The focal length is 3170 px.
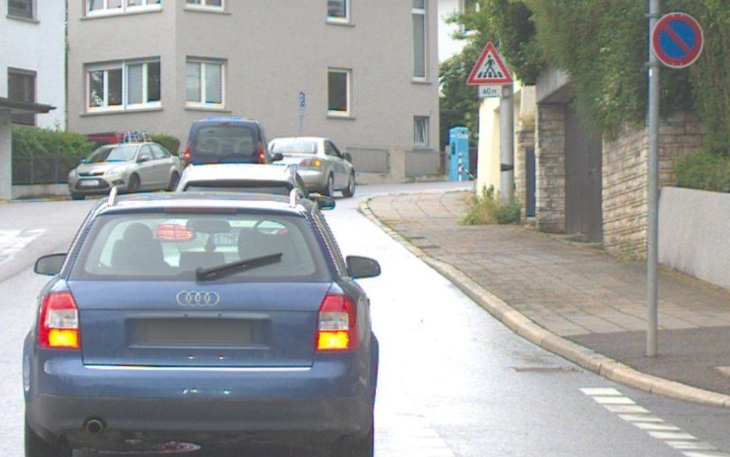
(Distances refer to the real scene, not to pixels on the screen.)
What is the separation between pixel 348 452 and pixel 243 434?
1.70 feet

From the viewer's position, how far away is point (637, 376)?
77.6ft

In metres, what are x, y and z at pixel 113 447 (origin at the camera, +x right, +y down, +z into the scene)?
(-1.17, 1.01, 14.63)

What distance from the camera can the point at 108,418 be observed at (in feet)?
47.3

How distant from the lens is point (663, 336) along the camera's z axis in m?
26.5

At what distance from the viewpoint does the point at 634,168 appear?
42.4 meters

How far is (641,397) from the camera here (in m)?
22.3

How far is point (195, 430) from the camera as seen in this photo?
47.3ft

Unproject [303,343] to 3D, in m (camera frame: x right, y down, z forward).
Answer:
(-0.28, 0.52, 14.47)

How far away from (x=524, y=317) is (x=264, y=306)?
1617 cm

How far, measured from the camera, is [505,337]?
28407 mm

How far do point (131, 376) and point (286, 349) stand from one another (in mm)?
724

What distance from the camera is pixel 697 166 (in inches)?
1513

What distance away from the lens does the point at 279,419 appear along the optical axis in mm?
14435

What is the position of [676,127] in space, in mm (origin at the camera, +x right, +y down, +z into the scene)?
(3777, -1215, 38451)
